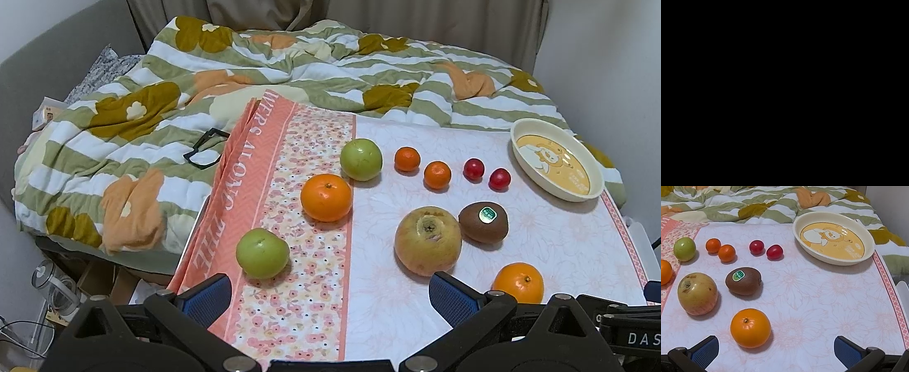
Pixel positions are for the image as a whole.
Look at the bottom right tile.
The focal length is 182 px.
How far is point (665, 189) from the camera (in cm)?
85.6
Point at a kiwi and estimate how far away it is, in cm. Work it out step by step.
Pixel: (743, 281)
Endpoints: (726, 276), (760, 285)
Size in pixels = √((760 - 726)² + (285 - 276)²) = 35 px
Actual size ≈ 6.1 cm
Depth = focal length · actual size / size in pixels = 182 · 6.1 / 35 = 31.7 cm
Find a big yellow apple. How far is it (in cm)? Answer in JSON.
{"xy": [698, 293], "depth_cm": 26.3}
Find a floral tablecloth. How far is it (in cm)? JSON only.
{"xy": [821, 300], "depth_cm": 31.9}
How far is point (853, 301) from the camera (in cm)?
31.7
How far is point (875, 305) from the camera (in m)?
0.31
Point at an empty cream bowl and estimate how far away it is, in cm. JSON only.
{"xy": [833, 242], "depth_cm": 40.8}
